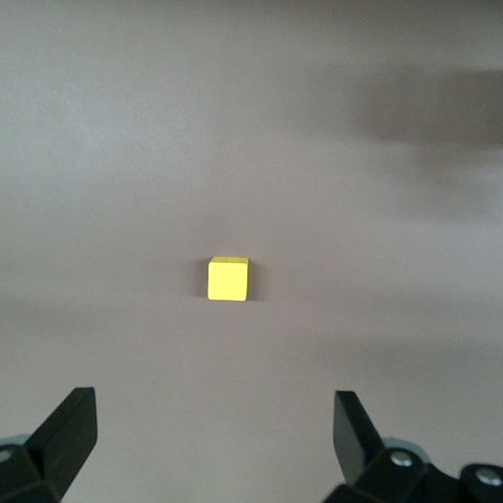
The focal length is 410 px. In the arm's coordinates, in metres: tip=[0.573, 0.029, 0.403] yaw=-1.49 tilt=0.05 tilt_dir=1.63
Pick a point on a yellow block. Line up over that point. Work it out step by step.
Yellow block: at (227, 271)
Going straight down, the gripper lands at: (248, 268)
Gap right in the image: about -0.025 m
Gap up in the image: about -0.004 m
Image right, in the arm's axes = (cos(yaw), sin(yaw)) = (cos(-1.49), sin(-1.49)) = (0.081, -0.997)
Image up, in the arm's axes = (-sin(yaw), cos(yaw)) = (0.997, 0.081)
Move = gap right * image right + gap up * image up = -0.025 * (0.081, -0.997) + (-0.004) * (0.997, 0.081) = (-0.006, 0.025) m
Target = tip + move = (0.573, 0.029) + (-0.006, 0.025) = (0.567, 0.054) m
Length of the move = sqrt((-0.006)^2 + 0.025^2) = 0.026 m
Lined up to begin with (within 0.02 m)? 0.026 >= 0.02, so no
